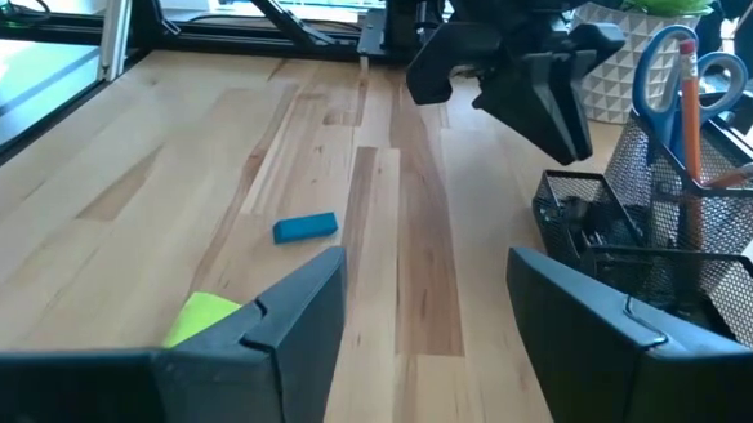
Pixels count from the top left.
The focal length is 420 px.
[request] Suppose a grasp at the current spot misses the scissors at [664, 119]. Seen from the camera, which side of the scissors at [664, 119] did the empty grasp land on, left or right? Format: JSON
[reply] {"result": "left"}
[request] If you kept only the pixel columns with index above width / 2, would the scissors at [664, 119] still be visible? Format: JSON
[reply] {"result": "yes"}
